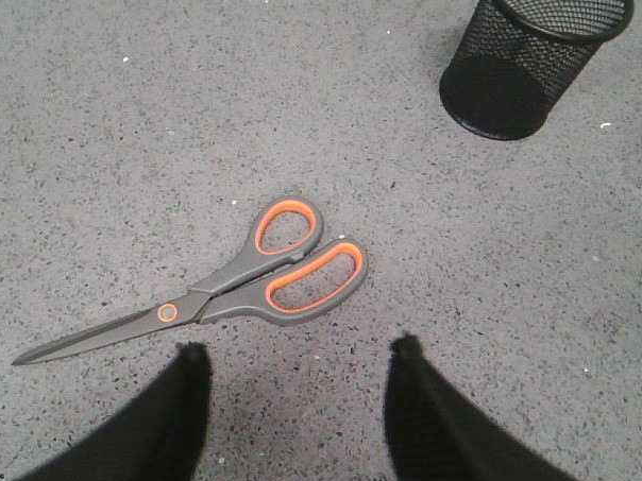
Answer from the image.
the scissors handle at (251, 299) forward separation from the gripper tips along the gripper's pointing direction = 7 in
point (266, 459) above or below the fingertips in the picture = below
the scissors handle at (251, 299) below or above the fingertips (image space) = above
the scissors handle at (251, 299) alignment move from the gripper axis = 1 in to the left / 3 in down
